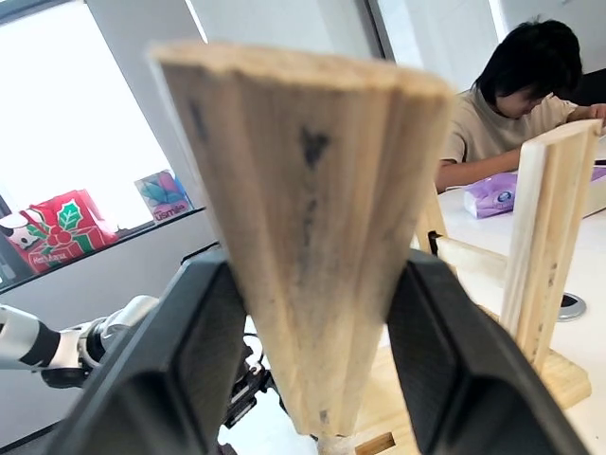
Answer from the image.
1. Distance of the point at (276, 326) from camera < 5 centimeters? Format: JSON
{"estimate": false}
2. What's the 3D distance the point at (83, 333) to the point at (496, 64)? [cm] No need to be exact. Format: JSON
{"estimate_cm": 119}
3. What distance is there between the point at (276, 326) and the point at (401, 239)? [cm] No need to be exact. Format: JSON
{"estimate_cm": 4}
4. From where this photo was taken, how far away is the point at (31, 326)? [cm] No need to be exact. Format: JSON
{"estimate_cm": 30}
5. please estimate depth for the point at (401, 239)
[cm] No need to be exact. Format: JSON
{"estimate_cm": 7}
